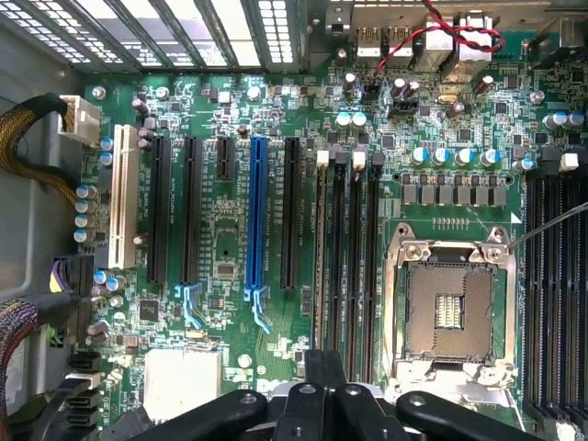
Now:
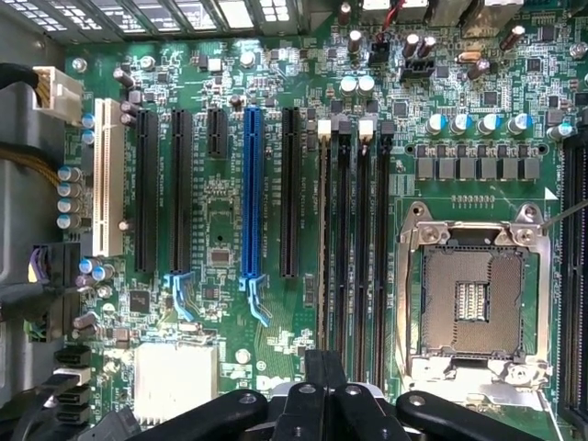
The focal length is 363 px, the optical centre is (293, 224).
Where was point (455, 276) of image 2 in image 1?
[435, 288]
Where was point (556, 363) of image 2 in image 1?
[521, 365]
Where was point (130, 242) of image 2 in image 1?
[142, 255]
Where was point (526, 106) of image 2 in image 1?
[495, 142]
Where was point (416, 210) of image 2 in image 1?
[401, 230]
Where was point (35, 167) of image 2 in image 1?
[55, 185]
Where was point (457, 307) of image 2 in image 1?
[436, 316]
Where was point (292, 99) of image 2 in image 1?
[293, 130]
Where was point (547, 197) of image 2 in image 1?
[512, 220]
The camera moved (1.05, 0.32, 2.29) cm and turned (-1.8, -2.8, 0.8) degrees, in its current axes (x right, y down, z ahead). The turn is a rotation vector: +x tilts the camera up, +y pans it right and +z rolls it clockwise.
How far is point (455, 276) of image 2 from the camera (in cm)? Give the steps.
Match in image 1: (435, 288)
Lens distortion: small
Corrected for the turn = (435, 288) rotated by (1.8, 2.8, -0.8) degrees = (456, 275)
Shift in x = 456 - 455 = 1 px, too small to triangulate
Depth by eye ≈ 18.8 cm
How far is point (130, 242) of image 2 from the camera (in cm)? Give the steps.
Match in image 1: (142, 255)
Lens distortion: small
Corrected for the turn = (142, 255) rotated by (1.8, 2.8, -0.8) degrees = (163, 245)
Shift in x = 163 - 130 = 33 px
Pixels from centre = 163 - 293 = -130 px
Depth = (focal length · move right - pixels from centre · move ahead) / shift = (363 · 1.05 - (-130) · 2.29) / 33 = (381.15 - (-297.7)) / 33 = 678.85 / 33 = 20.6 cm
